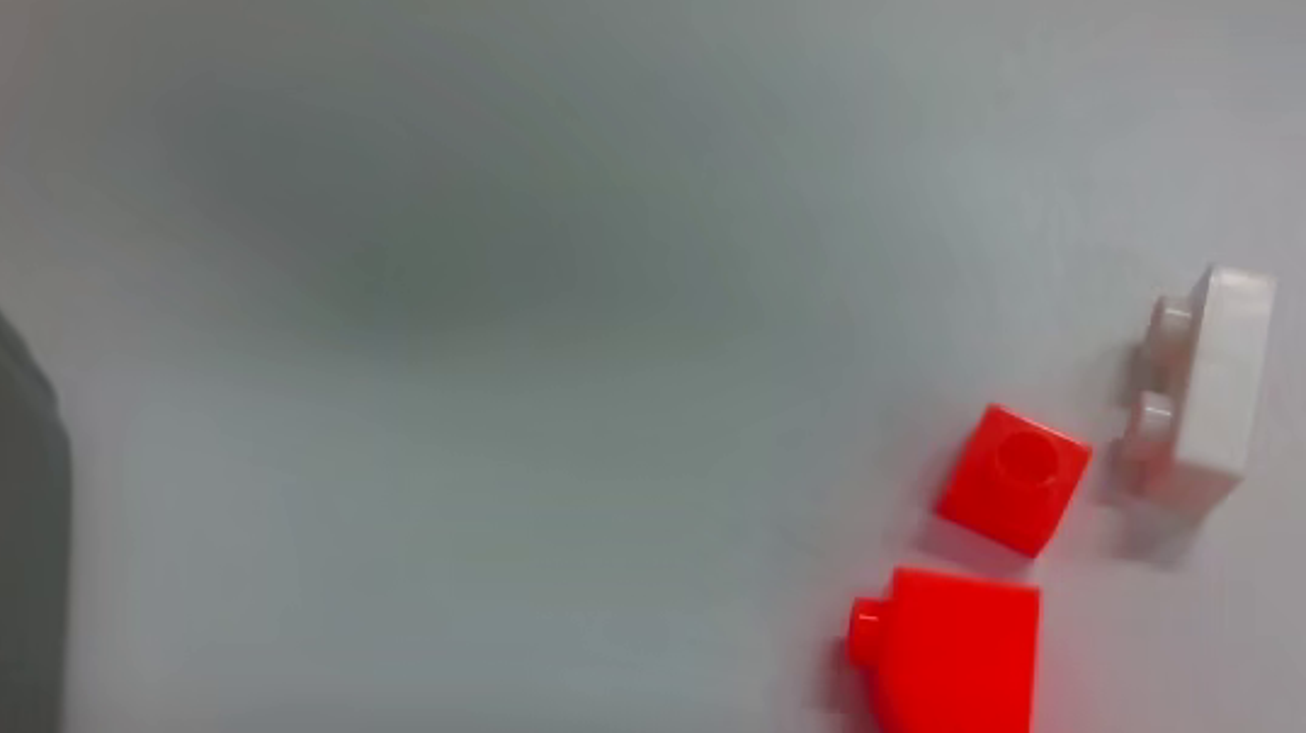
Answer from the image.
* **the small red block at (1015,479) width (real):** 0.6 in
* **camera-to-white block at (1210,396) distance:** 7.9 in
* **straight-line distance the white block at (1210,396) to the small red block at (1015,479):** 1.1 in
